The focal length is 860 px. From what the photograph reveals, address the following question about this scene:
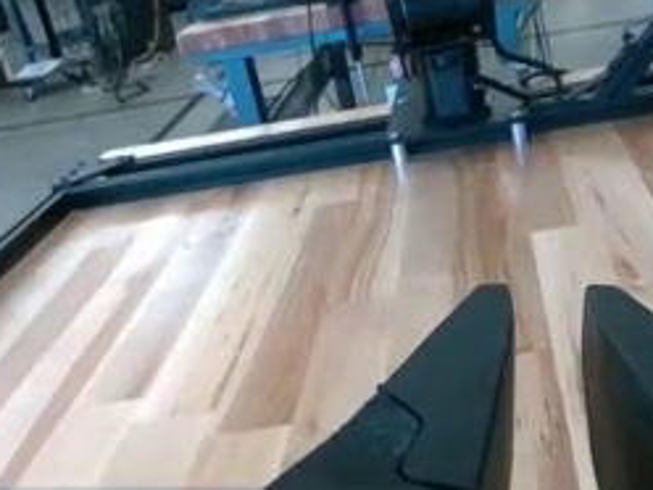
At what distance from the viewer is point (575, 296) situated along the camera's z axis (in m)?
0.475

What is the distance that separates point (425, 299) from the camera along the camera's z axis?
521 millimetres

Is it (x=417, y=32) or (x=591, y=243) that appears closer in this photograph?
(x=591, y=243)

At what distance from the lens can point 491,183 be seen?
0.666 meters

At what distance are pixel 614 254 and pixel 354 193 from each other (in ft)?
0.860

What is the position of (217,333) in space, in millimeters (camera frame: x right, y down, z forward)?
(-64, 54, 552)

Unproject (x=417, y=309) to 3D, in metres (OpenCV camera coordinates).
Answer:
(0.055, 0.038, 0.509)

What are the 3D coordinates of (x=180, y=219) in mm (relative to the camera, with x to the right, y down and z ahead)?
(-120, -23, 761)

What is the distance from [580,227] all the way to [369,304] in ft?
0.492

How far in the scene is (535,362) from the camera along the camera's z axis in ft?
1.396

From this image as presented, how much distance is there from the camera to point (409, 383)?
8.0cm

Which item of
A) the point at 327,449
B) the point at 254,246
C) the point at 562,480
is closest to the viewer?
the point at 327,449

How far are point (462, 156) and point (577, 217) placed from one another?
18.2 cm

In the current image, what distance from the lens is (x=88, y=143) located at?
3.976 m

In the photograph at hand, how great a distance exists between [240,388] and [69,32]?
4.933m

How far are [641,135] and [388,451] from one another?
26.47 inches

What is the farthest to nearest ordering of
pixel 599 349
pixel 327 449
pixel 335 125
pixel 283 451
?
pixel 335 125, pixel 283 451, pixel 599 349, pixel 327 449

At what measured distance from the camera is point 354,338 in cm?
50.0

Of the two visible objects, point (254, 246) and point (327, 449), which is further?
point (254, 246)

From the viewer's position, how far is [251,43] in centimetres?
172.1

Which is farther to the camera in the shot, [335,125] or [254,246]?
[335,125]

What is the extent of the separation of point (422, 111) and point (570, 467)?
0.493 meters

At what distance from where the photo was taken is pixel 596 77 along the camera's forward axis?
2.543 feet
